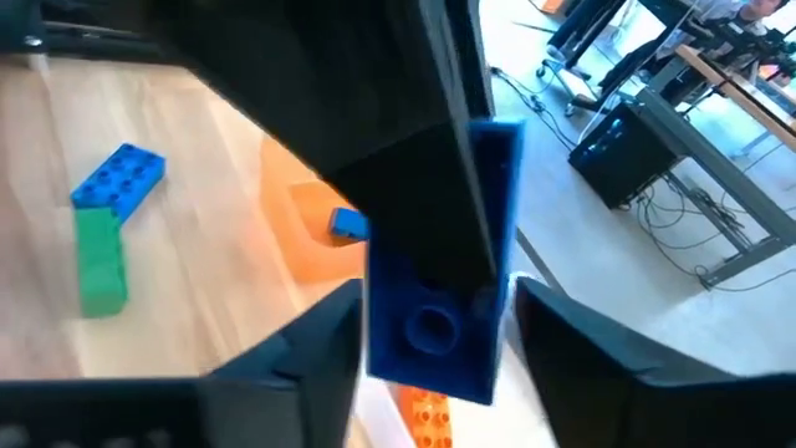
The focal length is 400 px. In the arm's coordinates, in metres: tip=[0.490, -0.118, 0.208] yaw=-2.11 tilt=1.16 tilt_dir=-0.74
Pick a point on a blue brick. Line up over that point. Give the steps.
Blue brick: at (346, 223)
Spot straight below the gripper: (445, 293)
Gap right in the picture ≈ 0.009 m (measured in the arm's xy plane; from this camera angle, the point appears left of the landing spot)
Gap up in the picture ≈ 0.184 m
Picture right, in the arm's axes = (cos(yaw), sin(yaw)) = (cos(-2.11), sin(-2.11)) = (-0.513, -0.858)
Picture up, in the arm's axes = (-sin(yaw), cos(yaw)) = (0.858, -0.513)
Move = gap right × picture right + gap up × picture up = 0.009 × (-0.513, -0.858) + 0.184 × (0.858, -0.513) = (0.153, -0.102) m
New position = tip + move = (0.490, -0.118) + (0.153, -0.102) = (0.643, -0.220) m
Distance to move = √(0.153² + (-0.102)²) = 0.184 m
Lined up before the move (within 0.02 m)? 0.184 ≥ 0.02, so no
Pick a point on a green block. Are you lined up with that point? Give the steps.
Green block: at (101, 253)
Spot straight below the gripper: (445, 293)
Gap right in the picture ≈ -0.144 m
Gap up in the picture ≈ 0.096 m
Picture right, in the arm's axes = (cos(yaw), sin(yaw)) = (cos(-2.11), sin(-2.11)) = (-0.513, -0.858)
Picture up, in the arm's axes = (-sin(yaw), cos(yaw)) = (0.858, -0.513)
Move = gap right × picture right + gap up × picture up = -0.144 × (-0.513, -0.858) + 0.096 × (0.858, -0.513) = (0.156, 0.074) m
New position = tip + move = (0.490, -0.118) + (0.156, 0.074) = (0.646, -0.044) m
Distance to move = √(0.156² + 0.074²) = 0.173 m
Lined up (within 0.02 m)? 0.173 ≥ 0.02, so no
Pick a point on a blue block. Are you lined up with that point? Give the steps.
Blue block: at (117, 186)
Spot straight below the gripper: (445, 293)
Gap right in the picture ≈ -0.162 m
Gap up in the picture ≈ 0.157 m
Picture right, in the arm's axes = (cos(yaw), sin(yaw)) = (cos(-2.11), sin(-2.11)) = (-0.513, -0.858)
Picture up, in the arm's axes = (-sin(yaw), cos(yaw)) = (0.858, -0.513)
Move = gap right × picture right + gap up × picture up = -0.162 × (-0.513, -0.858) + 0.157 × (0.858, -0.513) = (0.218, 0.058) m
New position = tip + move = (0.490, -0.118) + (0.218, 0.058) = (0.708, -0.060) m
Distance to move = √(0.218² + 0.058²) = 0.226 m
Lined up (within 0.02 m)? 0.226 ≥ 0.02, so no
